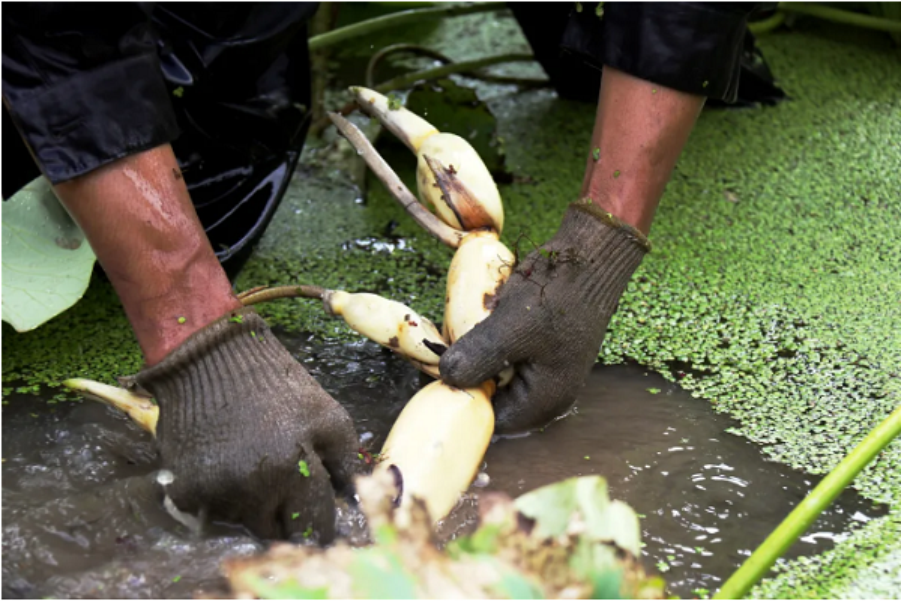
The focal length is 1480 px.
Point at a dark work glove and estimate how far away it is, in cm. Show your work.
Position in the image: (250, 431)
Opposite edges: (183, 344), (331, 537)
Span in the image = √((331 - 183)² + (537 - 344)²) = 243 px
Real span ≈ 16.0 cm
Distance from the camera = focal length · real span / span in the image = 1480 · 16.0 / 243 = 97.4 cm
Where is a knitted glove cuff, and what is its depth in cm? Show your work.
Position in the image: (219, 364)
Opposite edges: (146, 389), (280, 343)
Span in the image = √((280 - 146)² + (389 - 343)²) = 142 px
Real span ≈ 9.5 cm
Distance from the camera = focal length · real span / span in the image = 1480 · 9.5 / 142 = 99.0 cm
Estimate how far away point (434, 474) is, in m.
0.995
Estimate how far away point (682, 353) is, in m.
1.214
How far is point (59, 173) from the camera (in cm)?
95.0
